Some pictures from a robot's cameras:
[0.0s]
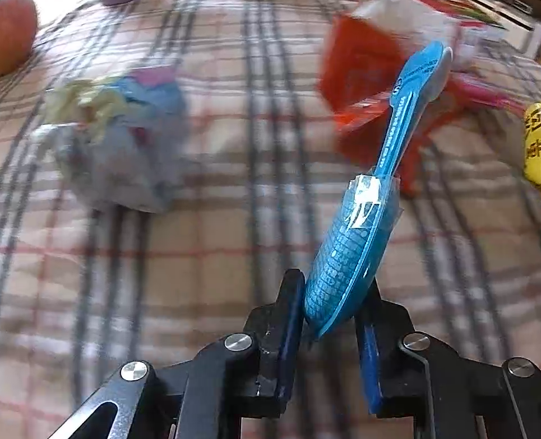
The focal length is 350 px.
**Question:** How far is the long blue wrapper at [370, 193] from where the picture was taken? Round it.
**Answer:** approx. 9 centimetres

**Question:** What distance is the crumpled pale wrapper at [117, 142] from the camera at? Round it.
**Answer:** approx. 12 centimetres

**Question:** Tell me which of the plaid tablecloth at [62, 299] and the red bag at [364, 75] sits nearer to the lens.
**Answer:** the plaid tablecloth

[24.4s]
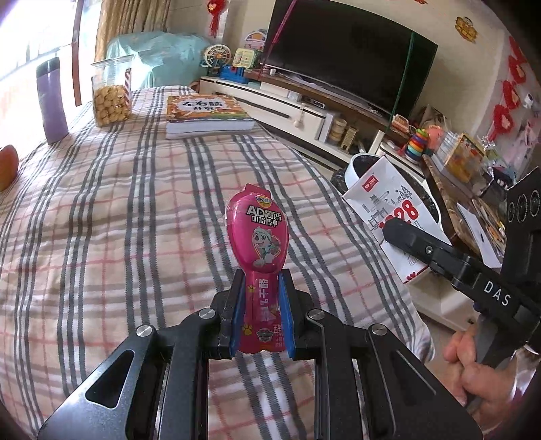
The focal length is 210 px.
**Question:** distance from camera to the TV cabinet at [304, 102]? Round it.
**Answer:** approx. 129 centimetres

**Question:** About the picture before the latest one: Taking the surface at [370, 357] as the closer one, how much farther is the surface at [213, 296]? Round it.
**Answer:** approx. 6 centimetres

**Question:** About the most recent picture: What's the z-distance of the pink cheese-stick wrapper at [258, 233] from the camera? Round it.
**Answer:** approx. 12 centimetres

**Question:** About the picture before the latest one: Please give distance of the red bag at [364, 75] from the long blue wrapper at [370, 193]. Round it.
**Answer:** approx. 9 centimetres

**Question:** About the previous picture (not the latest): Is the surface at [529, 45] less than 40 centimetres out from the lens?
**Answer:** nope

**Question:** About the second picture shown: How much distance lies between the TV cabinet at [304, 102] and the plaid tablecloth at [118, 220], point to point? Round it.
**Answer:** approx. 148 centimetres

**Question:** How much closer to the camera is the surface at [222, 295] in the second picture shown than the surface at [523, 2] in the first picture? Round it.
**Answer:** 82 centimetres

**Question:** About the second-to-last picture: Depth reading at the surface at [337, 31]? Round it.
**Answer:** approx. 15 centimetres

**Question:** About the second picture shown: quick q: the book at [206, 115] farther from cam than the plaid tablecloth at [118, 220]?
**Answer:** yep

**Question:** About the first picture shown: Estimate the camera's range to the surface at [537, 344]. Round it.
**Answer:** approx. 12 centimetres

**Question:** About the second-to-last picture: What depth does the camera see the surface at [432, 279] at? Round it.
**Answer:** approx. 14 centimetres

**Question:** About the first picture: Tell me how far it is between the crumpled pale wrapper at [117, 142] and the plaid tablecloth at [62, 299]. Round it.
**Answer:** approx. 7 centimetres

